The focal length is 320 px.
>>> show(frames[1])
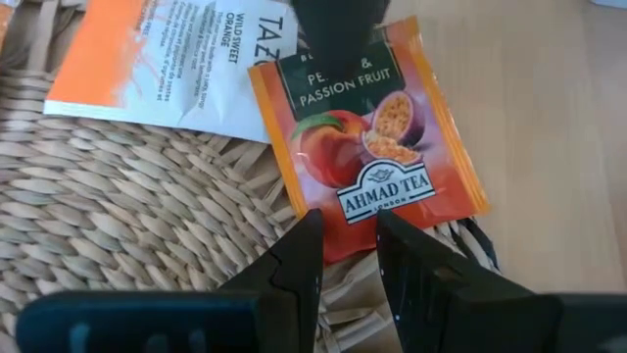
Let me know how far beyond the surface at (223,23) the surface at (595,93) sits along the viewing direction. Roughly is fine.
~1 inch.
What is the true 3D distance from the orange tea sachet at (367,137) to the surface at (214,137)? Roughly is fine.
~2 inches.
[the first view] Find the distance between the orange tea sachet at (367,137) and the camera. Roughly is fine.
~4 inches.
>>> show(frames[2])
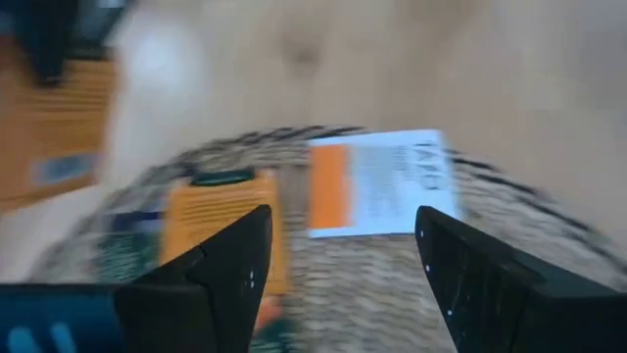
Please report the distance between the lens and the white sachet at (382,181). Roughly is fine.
~7 inches.
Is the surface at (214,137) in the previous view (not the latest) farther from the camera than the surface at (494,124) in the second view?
No.
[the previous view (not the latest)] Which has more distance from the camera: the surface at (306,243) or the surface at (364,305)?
The surface at (364,305).
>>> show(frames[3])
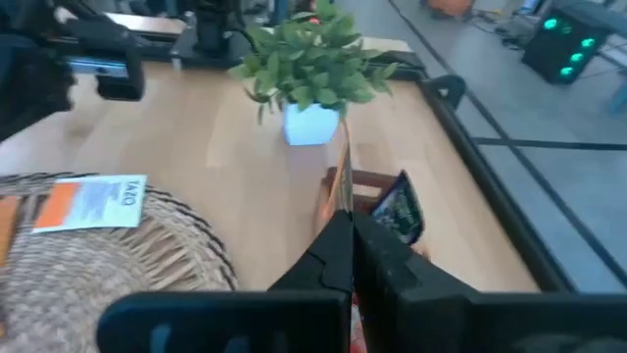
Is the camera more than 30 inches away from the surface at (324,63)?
No.
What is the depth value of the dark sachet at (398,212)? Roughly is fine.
~10 inches.
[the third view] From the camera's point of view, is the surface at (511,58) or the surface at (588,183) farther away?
The surface at (511,58).
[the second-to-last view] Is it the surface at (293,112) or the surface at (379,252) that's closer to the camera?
The surface at (379,252).
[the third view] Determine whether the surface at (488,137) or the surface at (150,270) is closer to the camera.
The surface at (150,270).
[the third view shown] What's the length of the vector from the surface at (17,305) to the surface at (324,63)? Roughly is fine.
~13 inches.
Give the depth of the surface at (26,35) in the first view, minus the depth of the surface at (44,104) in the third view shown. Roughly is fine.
-4 inches.
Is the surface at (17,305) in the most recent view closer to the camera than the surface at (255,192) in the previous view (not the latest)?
No.
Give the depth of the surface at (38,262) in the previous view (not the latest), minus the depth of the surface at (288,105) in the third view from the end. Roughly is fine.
3 inches.
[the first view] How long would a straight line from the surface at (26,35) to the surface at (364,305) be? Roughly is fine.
~6 inches.
